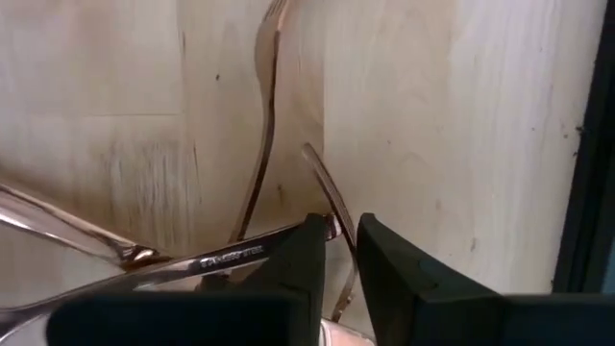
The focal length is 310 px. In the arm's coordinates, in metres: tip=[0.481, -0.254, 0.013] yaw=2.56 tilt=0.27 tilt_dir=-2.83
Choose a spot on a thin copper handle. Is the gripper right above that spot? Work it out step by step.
Thin copper handle: at (332, 191)
Spot straight below the gripper: (333, 221)
Gap right in the image: about 0.000 m
Gap up in the image: about 0.011 m
Image right, in the arm's axes = (cos(yaw), sin(yaw)) = (cos(2.56), sin(2.56)) = (-0.836, 0.549)
Image up, in the arm's axes = (-sin(yaw), cos(yaw)) = (-0.549, -0.836)
Move = gap right * image right + gap up * image up = 0.000 * (-0.836, 0.549) + 0.011 * (-0.549, -0.836) = (-0.006, -0.009) m
Goal = tip + move = (0.481, -0.254) + (-0.006, -0.009) = (0.475, -0.263) m
Distance to move = sqrt((-0.006)^2 + (-0.009)^2) = 0.011 m
Lined up (within 0.02 m)? 0.011 < 0.02, so yes
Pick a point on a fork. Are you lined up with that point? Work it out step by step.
Fork: at (269, 123)
Spot straight below the gripper: (333, 221)
Gap right in the image: about -0.024 m
Gap up in the image: about 0.036 m
Image right, in the arm's axes = (cos(yaw), sin(yaw)) = (cos(2.56), sin(2.56)) = (-0.836, 0.549)
Image up, in the arm's axes = (-sin(yaw), cos(yaw)) = (-0.549, -0.836)
Move = gap right * image right + gap up * image up = -0.024 * (-0.836, 0.549) + 0.036 * (-0.549, -0.836) = (0.000, -0.043) m
Goal = tip + move = (0.481, -0.254) + (0.000, -0.043) = (0.481, -0.297) m
Distance to move = sqrt(0.000^2 + (-0.043)^2) = 0.043 m
Lined up (within 0.02 m)? 0.043 >= 0.02, so no
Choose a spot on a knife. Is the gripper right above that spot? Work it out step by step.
Knife: at (216, 259)
Spot straight below the gripper: (333, 221)
Gap right in the image: about -0.043 m
Gap up in the image: about -0.011 m
Image right, in the arm's axes = (cos(yaw), sin(yaw)) = (cos(2.56), sin(2.56)) = (-0.836, 0.549)
Image up, in the arm's axes = (-sin(yaw), cos(yaw)) = (-0.549, -0.836)
Move = gap right * image right + gap up * image up = -0.043 * (-0.836, 0.549) + (-0.011) * (-0.549, -0.836) = (0.042, -0.014) m
Goal = tip + move = (0.481, -0.254) + (0.042, -0.014) = (0.523, -0.268) m
Distance to move = sqrt(0.042^2 + (-0.014)^2) = 0.044 m
Lined up (within 0.02 m)? 0.044 >= 0.02, so no
